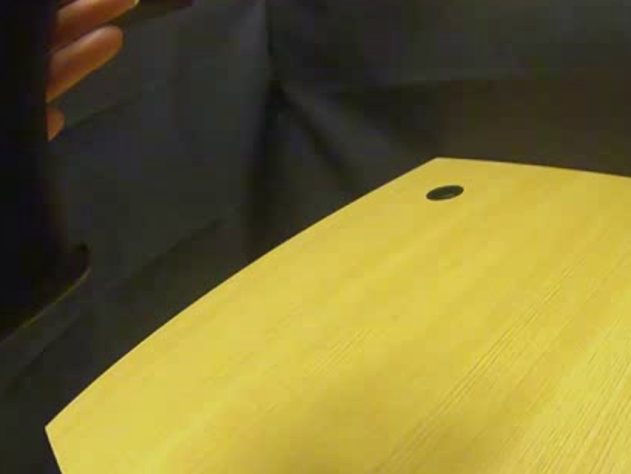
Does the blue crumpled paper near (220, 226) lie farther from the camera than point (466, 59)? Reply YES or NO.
I don't see a blue crumpled paper.
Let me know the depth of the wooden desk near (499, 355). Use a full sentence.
The camera sees the wooden desk near (499, 355) at a depth of 362 millimetres.
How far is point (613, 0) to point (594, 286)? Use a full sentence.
The estimated distance from point (594, 286) to point (613, 0) is 402 millimetres.
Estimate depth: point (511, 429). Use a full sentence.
The picture puts point (511, 429) at a depth of 291 millimetres.
